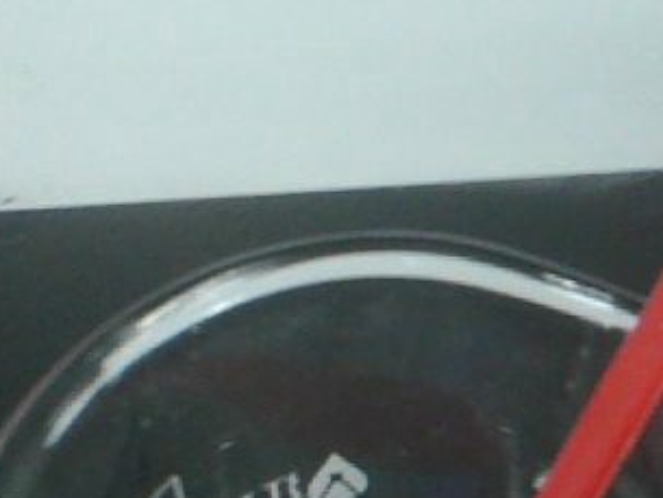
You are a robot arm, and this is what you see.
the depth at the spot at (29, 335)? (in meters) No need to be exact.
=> It's about 0.73 m away.
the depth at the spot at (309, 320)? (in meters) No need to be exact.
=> It's about 0.11 m away.
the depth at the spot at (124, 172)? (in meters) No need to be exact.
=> It's about 0.86 m away.
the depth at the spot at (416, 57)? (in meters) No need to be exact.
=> It's about 0.79 m away.
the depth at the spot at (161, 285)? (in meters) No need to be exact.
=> It's about 0.75 m away.
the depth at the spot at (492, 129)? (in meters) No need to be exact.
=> It's about 0.81 m away.
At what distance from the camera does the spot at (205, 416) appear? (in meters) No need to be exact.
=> The camera is 0.11 m from the spot at (205, 416).
